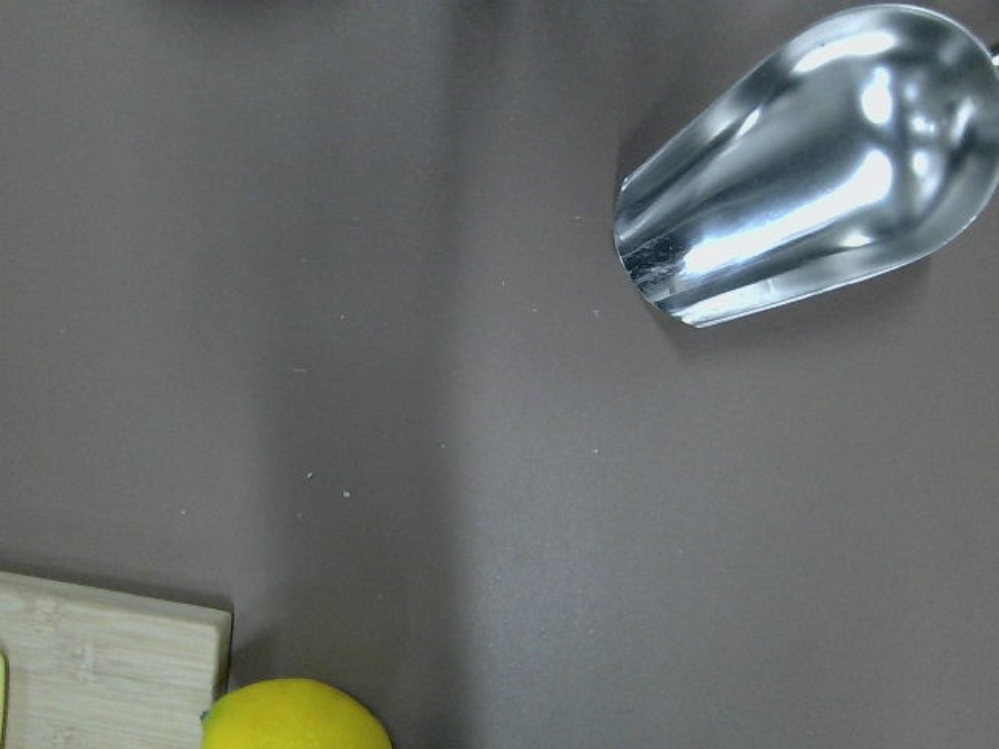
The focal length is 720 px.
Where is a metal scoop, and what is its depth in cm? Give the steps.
Pixel: (845, 159)
Edges: (749, 74), (882, 272)
Size in pixels = sqrt((882 - 749)**2 + (272 - 74)**2) = 239 px
Physical size ~ 9.4 cm
Depth = focal length * physical size / size in pixels = 720 * 9.4 / 239 = 28.3 cm
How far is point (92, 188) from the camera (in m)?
0.33
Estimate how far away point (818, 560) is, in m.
0.33
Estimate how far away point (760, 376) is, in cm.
32.5
